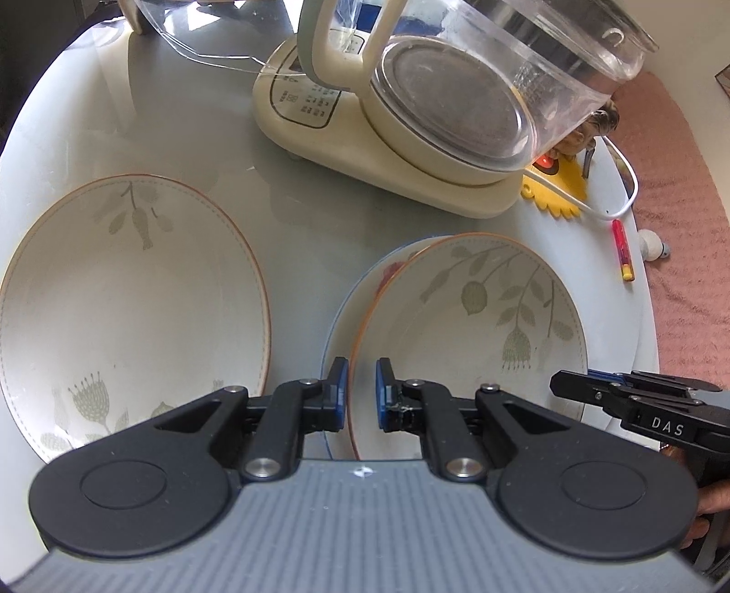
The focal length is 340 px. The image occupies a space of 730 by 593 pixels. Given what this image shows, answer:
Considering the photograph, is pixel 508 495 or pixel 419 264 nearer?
pixel 508 495

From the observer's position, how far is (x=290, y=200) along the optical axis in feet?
0.78

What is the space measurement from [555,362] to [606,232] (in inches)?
9.88

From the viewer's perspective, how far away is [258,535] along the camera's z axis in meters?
0.04

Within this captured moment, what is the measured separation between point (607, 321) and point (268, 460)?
38.3 cm

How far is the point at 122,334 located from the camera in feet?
0.59

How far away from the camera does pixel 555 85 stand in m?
0.14

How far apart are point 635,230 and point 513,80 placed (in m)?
0.41

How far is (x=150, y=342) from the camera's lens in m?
0.18

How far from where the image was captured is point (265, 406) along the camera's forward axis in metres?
0.09

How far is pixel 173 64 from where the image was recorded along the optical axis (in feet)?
0.78

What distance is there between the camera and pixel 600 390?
0.19 metres

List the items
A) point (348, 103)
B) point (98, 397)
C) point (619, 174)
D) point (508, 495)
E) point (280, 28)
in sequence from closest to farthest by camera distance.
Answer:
point (508, 495) < point (98, 397) < point (348, 103) < point (280, 28) < point (619, 174)

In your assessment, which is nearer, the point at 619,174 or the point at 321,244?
the point at 321,244

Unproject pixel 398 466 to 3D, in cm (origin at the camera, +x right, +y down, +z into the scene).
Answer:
(0.7, 3.5, 6.2)

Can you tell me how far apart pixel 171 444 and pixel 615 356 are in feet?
1.34

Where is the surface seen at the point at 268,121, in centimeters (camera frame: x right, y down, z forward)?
(-6.6, -11.7, 21.5)

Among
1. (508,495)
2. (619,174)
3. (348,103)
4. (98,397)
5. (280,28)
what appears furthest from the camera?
(619,174)

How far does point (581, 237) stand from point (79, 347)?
471 millimetres

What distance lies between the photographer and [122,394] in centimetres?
16.9

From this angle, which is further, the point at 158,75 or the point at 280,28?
the point at 280,28

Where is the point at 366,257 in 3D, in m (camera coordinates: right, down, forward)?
(0.002, -0.022, 0.242)

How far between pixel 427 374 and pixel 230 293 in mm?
128
